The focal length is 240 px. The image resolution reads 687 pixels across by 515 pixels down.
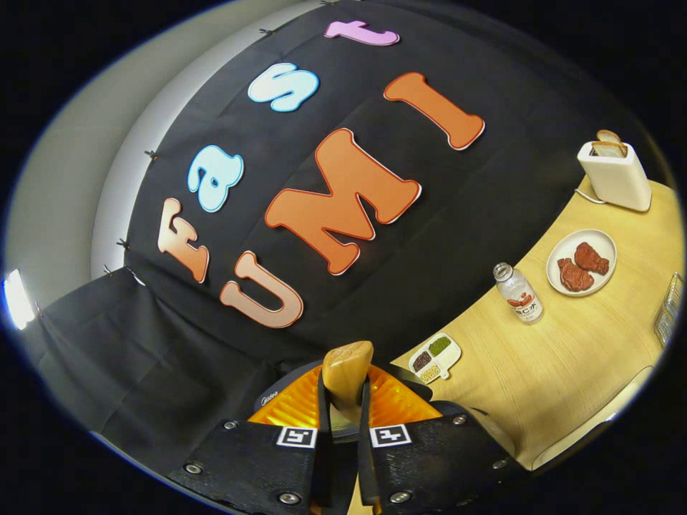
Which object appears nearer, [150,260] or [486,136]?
[486,136]

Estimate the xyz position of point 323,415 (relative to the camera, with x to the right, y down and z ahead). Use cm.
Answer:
(-0.9, 7.8, 7.6)

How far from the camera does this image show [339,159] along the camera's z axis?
54.3cm

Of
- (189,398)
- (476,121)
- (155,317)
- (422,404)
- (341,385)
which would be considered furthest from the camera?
(155,317)

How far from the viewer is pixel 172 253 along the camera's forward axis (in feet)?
2.428

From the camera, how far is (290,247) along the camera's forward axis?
25.79 inches

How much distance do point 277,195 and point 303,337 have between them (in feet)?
1.889

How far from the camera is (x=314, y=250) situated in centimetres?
64.9

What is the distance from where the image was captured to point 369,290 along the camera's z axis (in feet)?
2.217

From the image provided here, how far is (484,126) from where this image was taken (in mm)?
448

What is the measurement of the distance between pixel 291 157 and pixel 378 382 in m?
0.622

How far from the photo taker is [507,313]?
18.07 inches

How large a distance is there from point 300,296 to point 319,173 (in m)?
0.432

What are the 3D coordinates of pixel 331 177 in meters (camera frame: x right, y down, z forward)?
(-0.031, -0.240, 0.563)

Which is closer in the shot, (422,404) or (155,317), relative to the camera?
(422,404)

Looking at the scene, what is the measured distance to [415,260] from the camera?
62.1 centimetres

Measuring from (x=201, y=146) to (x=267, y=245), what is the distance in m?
0.482

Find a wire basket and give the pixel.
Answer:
(665, 318)
